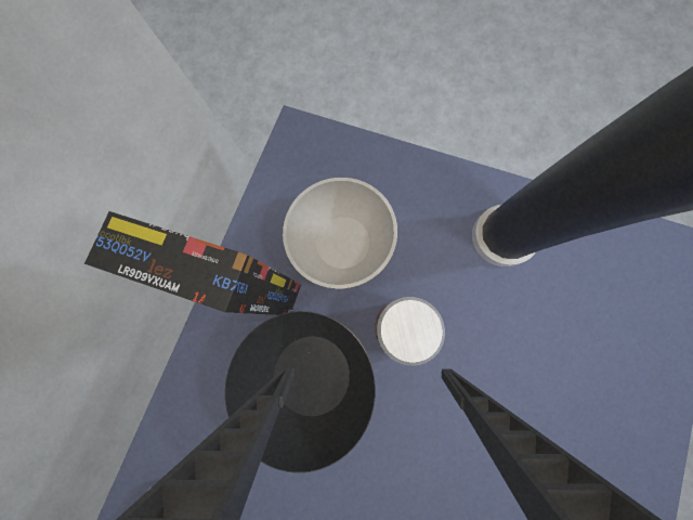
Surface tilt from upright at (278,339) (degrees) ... 32
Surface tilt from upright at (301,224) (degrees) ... 28
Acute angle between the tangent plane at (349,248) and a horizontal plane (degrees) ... 0
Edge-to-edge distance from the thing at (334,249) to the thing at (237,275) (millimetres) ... 13
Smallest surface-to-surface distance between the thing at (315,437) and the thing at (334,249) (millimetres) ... 35
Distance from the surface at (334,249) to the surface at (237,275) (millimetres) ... 231
